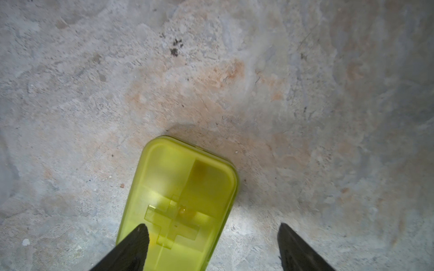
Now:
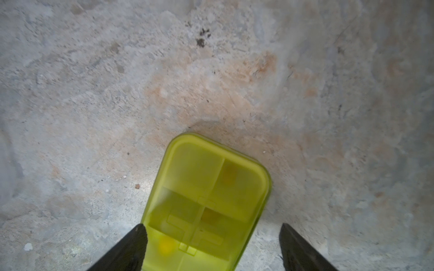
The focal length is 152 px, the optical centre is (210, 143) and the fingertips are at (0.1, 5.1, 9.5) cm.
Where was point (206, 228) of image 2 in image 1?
[181, 223]
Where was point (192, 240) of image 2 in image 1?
[169, 235]
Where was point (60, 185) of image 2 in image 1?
[52, 185]
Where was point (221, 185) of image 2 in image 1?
[193, 183]
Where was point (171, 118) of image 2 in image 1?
[150, 122]
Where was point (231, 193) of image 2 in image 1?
[203, 190]
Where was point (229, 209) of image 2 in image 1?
[202, 206]
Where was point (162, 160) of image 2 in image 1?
[139, 162]
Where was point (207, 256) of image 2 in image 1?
[183, 248]
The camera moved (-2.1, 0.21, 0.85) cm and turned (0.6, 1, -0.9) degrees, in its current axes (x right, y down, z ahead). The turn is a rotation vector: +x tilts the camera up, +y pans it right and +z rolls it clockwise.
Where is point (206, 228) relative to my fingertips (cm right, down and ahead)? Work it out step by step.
Same point in image 1: (181, 223)
Lens distortion: small
Corrected for the turn = (181, 223) rotated by (-0.6, -1, 0.9) degrees = (177, 225)
Disparity in x = 177 − 206 = -29 px
Pixels from centre = 177 − 210 = -33 px
Depth = (focal length × move right − pixels from centre × move ahead) ÷ disparity = (152 × (-2.1) − (-33) × 0.85) ÷ (-29) = (-319.2 − (-28.05)) ÷ (-29) = -291.15 ÷ (-29) = 10.0 cm
Right of the camera ≈ -0.2 cm
Down from the camera ≈ 5.2 cm
From the fingertips = (right, down, depth) − fingertips = (-0.2, 5.2, 10.0) − (0.1, 5.1, 9.5) = (-0.3, 0.1, 0.5) cm
Would the fingertips close on that exact spot? yes
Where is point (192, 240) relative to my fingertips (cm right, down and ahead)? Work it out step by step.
Same point in image 1: (169, 235)
Lens distortion: small
Corrected for the turn = (169, 235) rotated by (-0.6, -1, 0.9) degrees = (164, 237)
Disparity in x = 164 − 192 = -28 px
Pixels from centre = 164 − 210 = -46 px
Depth = (focal length × move right − pixels from centre × move ahead) ÷ disparity = (152 × (-2.1) − (-46) × 0.85) ÷ (-28) = (-319.2 − (-39.1)) ÷ (-28) = -280.1 ÷ (-28) = 10.0 cm
Right of the camera ≈ -1.2 cm
Down from the camera ≈ 5.9 cm
From the fingertips = (right, down, depth) − fingertips = (-1.2, 5.9, 10.0) − (0.1, 5.1, 9.5) = (-1.3, 0.8, 0.5) cm
Would the fingertips close on that exact spot? maybe
